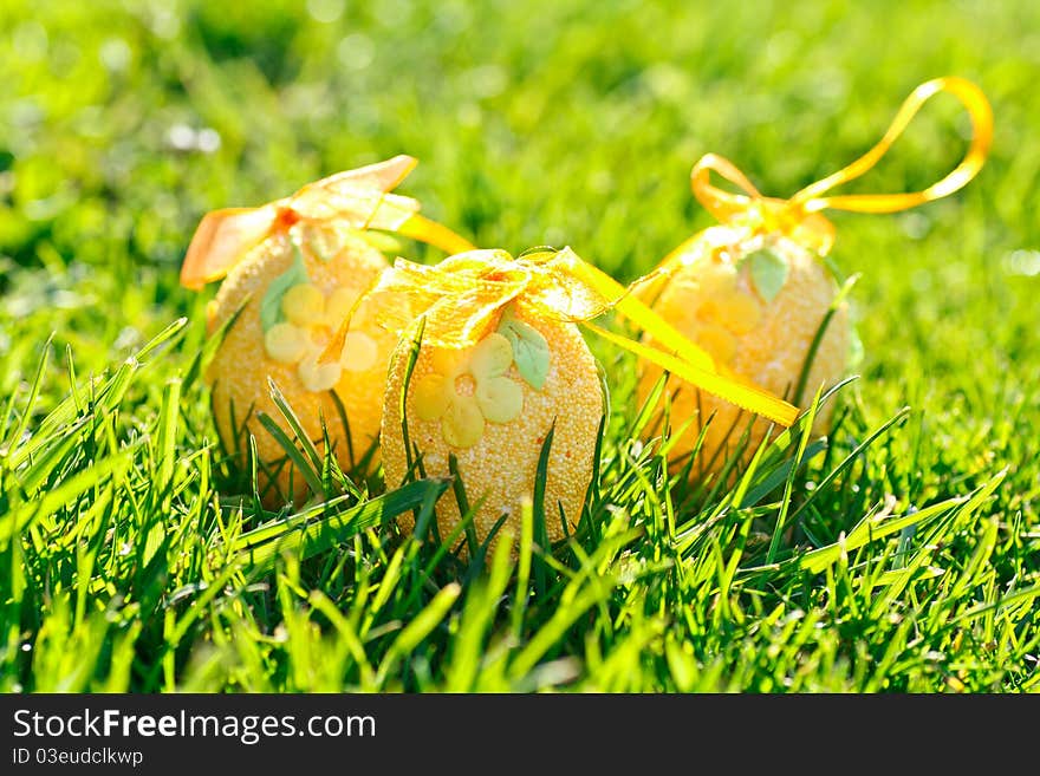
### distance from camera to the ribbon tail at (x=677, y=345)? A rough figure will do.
15in.

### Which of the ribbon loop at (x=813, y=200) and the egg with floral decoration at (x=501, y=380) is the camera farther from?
The ribbon loop.

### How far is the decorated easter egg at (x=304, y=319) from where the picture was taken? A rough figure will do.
15in.

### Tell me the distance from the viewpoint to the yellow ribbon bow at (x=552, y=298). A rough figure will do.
14in.

